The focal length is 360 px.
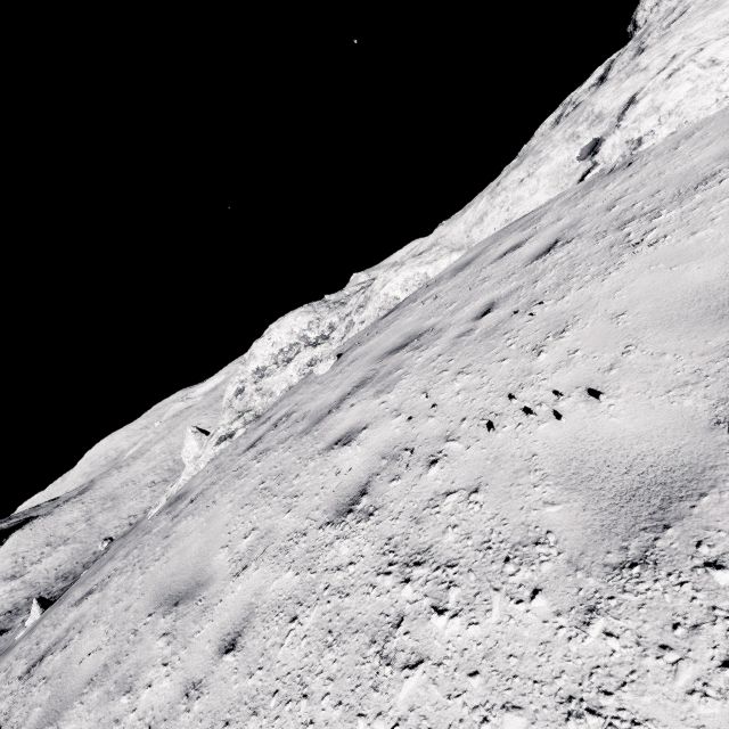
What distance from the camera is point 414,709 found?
1776 millimetres

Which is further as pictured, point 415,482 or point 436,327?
point 436,327

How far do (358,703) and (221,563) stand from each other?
97.6 inches

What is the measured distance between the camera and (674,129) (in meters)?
5.35

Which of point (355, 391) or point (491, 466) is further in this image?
point (355, 391)

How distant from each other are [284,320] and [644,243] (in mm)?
10146

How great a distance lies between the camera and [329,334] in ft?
35.6

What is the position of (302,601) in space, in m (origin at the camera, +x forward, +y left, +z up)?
(2.76, 0.47, -1.80)

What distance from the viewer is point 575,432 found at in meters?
2.35

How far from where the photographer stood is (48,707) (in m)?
3.87

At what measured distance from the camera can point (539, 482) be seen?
2.25 meters

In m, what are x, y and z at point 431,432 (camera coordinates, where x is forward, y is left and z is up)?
(3.29, -0.60, -0.61)

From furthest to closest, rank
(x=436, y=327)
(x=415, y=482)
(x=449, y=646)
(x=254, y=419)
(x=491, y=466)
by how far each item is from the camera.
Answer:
(x=254, y=419)
(x=436, y=327)
(x=415, y=482)
(x=491, y=466)
(x=449, y=646)

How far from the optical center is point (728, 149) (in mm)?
3889

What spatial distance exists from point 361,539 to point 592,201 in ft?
18.4

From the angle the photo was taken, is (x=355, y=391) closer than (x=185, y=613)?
No

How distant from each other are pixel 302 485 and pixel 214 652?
1558 mm

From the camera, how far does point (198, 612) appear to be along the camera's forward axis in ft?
11.5

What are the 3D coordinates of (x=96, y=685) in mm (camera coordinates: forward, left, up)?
(3643, 2681, -3204)

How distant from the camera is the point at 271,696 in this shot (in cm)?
232

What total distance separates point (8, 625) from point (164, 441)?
36.5m

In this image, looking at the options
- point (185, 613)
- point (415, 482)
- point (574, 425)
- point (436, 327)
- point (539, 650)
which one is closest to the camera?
point (539, 650)

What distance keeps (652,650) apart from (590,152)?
8.20m
